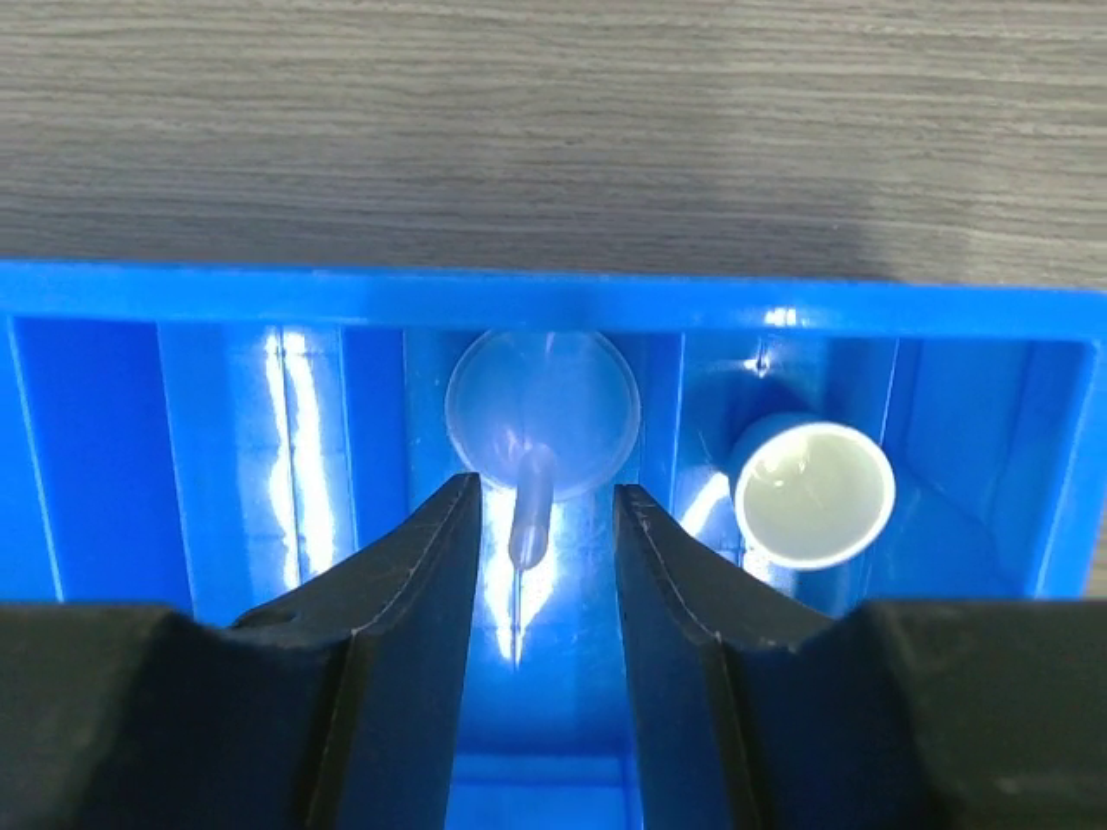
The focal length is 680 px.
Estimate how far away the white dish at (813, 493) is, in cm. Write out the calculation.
True size ~ 4.5 cm
Edges: (734, 506), (891, 472)
Apparent size = sqrt((891 - 734)**2 + (506 - 472)**2) = 161 px
Distance from the camera = focal length * true size / apparent size = 680 * 4.5 / 161 = 19.0 cm
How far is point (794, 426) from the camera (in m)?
0.187
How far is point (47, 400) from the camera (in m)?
0.174
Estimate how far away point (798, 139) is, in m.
0.207
